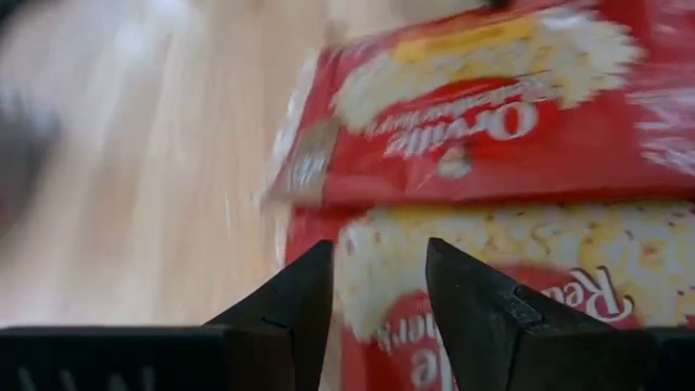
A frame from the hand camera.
**Question:** up or down in the cam view to aim at the top red bag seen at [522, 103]
**Answer:** up

**Question:** I'd like the distance from the camera to the top red bag. (in cm)
**Answer:** 13.5

**Question:** distance from camera to the packet seen at [602, 254], in cm?
**Answer:** 9.9

**Question:** The packet seen at [602, 254], relative to the gripper: left side or right side?
**Answer:** right

**Question:** how far is the packet seen at [602, 254] off the gripper line vertically in the hand cam
(in cm)
**Answer:** up by 0.6

**Question:** How much do the fingers need to go left or right to get in line with the top red bag, in cm?
**Answer:** right by 5.6

